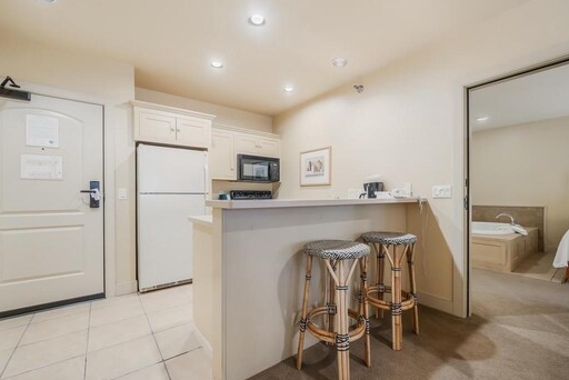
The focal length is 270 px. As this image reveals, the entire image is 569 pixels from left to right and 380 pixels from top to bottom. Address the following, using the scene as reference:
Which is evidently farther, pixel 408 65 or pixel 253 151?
pixel 253 151

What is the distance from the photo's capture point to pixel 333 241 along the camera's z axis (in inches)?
67.2

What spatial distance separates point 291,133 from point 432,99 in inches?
91.0

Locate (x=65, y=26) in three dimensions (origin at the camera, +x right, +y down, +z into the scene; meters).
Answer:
(-1.82, -1.36, 2.35)

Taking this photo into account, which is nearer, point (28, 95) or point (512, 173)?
point (28, 95)

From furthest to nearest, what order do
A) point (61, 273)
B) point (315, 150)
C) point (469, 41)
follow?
point (315, 150), point (61, 273), point (469, 41)

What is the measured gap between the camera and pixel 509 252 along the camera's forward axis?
340 centimetres

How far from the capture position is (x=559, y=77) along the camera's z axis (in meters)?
3.16

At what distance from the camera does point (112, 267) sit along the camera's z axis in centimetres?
290

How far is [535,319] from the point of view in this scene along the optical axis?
2101mm

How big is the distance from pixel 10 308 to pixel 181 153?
2.06m

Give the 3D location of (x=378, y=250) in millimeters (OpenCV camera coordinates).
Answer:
(758, 489, 2082)

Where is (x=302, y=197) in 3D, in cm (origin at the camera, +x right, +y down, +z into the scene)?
(30, 12, 415)

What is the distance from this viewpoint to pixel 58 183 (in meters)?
2.67

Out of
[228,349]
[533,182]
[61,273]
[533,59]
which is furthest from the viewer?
[533,182]

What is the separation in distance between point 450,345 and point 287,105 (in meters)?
3.65

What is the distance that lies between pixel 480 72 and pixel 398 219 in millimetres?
1403

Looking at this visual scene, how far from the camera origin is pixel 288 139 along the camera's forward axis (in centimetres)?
447

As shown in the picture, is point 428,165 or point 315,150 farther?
point 315,150

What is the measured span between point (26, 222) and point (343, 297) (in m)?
2.89

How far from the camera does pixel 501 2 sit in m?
1.94

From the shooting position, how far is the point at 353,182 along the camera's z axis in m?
3.28

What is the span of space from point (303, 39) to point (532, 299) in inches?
133
